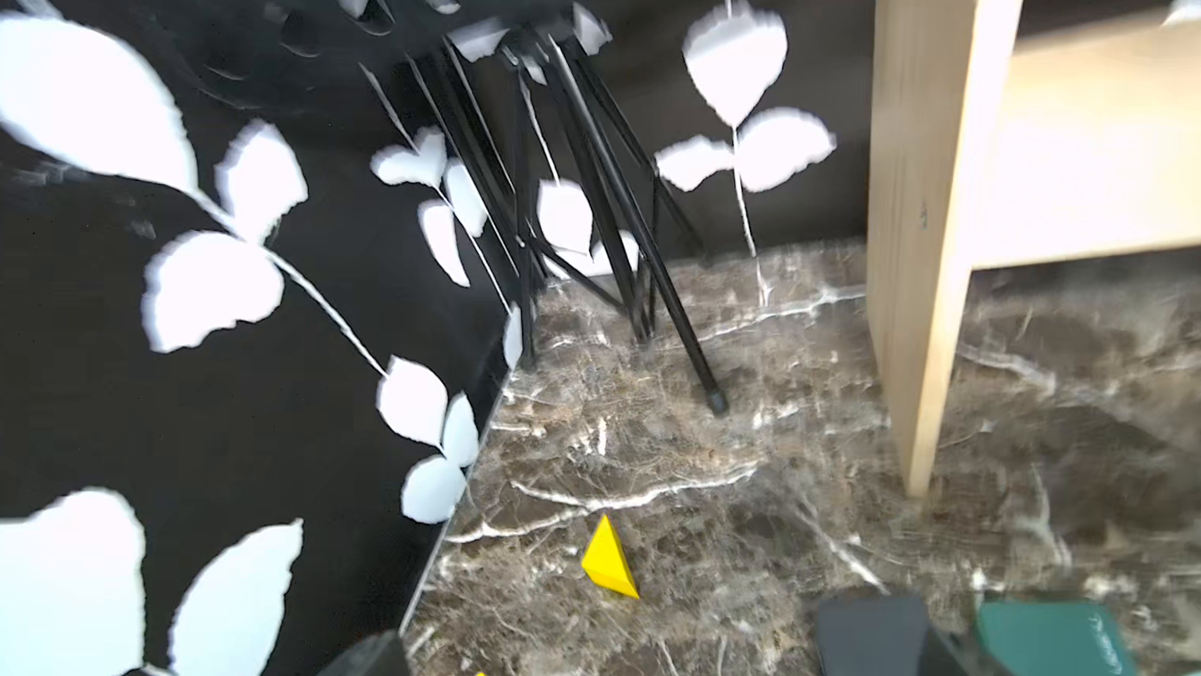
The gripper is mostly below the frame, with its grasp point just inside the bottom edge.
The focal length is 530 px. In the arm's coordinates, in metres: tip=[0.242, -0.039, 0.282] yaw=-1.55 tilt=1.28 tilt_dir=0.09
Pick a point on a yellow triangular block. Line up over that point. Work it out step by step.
Yellow triangular block: pixel (608, 571)
Going straight down, the gripper lands: below the image
Gap right in the image ≈ -0.094 m
Gap up in the image ≈ 0.139 m
Image right, in the arm's axes = (cos(yaw), sin(yaw)) = (cos(-1.55), sin(-1.55)) = (0.021, -1.000)
Image up, in the arm's axes = (-sin(yaw), cos(yaw)) = (1.000, 0.021)
Move = gap right × image right + gap up × image up = -0.094 × (0.021, -1.000) + 0.139 × (1.000, 0.021) = (0.137, 0.097) m
Target = tip + move = (0.242, -0.039) + (0.137, 0.097) = (0.379, 0.058) m
Length of the move = √(0.137² + 0.097²) = 0.168 m
Lined up before the move (within 0.02 m)? 0.168 ≥ 0.02, so no
